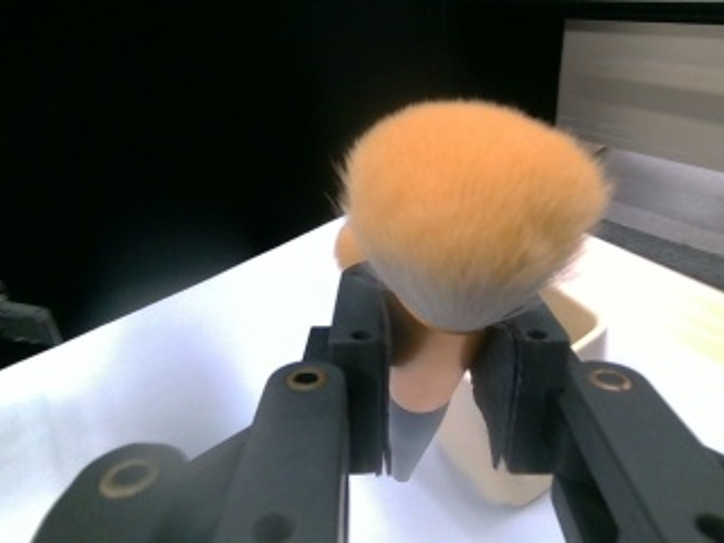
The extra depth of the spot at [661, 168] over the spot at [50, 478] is 124.7 cm.
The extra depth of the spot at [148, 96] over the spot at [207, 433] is 51.7 cm.
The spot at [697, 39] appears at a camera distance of 115.5 cm.
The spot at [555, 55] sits 134.4 cm from the camera.
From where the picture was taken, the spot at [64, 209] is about 89.5 cm away.
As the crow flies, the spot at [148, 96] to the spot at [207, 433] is 72.5 cm.
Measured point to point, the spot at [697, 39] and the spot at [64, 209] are 144.9 cm apart.
